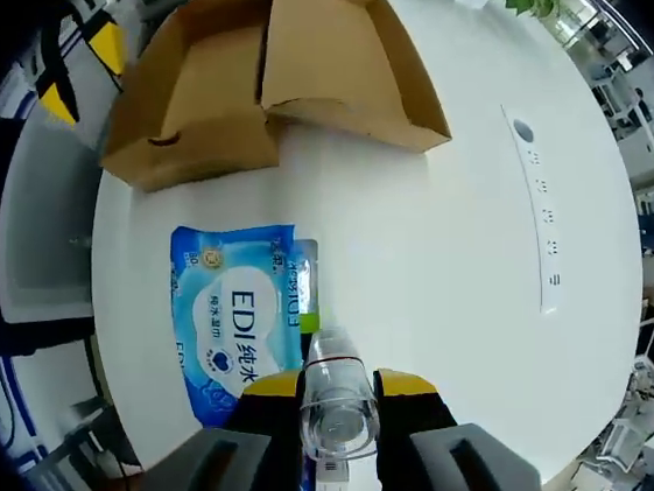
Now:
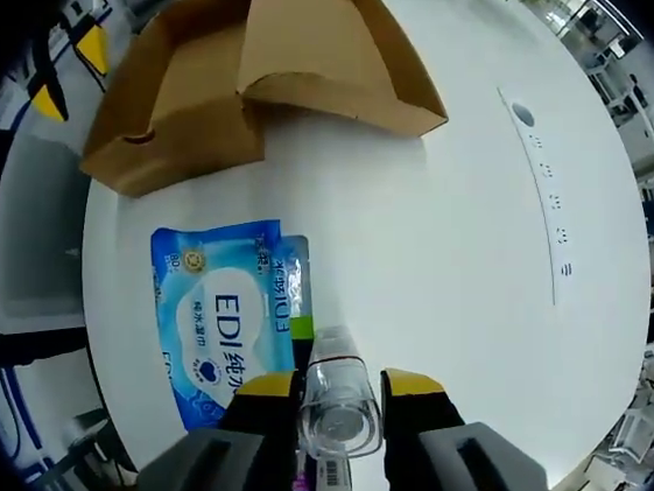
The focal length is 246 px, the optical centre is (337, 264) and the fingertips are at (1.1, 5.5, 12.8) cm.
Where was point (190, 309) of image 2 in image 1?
[207, 303]
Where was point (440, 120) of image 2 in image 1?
[444, 139]
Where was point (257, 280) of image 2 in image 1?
[272, 279]
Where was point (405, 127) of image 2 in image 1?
[411, 144]
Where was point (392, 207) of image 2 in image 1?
[395, 217]
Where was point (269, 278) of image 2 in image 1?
[284, 277]
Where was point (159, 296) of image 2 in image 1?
[175, 290]
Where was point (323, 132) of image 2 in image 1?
[336, 144]
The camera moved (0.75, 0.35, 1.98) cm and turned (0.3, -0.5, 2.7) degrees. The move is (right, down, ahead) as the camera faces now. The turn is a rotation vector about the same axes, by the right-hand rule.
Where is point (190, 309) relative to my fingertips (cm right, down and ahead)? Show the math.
Same point in image 1: (207, 303)
Lens distortion: too large to triangulate
Depth ≈ 15.2 cm
Right of the camera ≈ -10.6 cm
Down from the camera ≈ 3.3 cm
From the fingertips = (right, down, depth) - fingertips = (-10.6, 3.3, 15.2) - (1.1, 5.5, 12.8) = (-11.7, -2.2, 2.4) cm
If I closed now, would that point be between the fingertips? no
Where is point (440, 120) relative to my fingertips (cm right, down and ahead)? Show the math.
Same point in image 1: (444, 139)
Lens distortion: too large to triangulate
Depth ≈ 16.2 cm
Right of the camera ≈ 8.3 cm
Down from the camera ≈ -11.6 cm
From the fingertips = (right, down, depth) - fingertips = (8.3, -11.6, 16.2) - (1.1, 5.5, 12.8) = (7.2, -17.1, 3.4) cm
If I closed now, would that point be between the fingertips? no
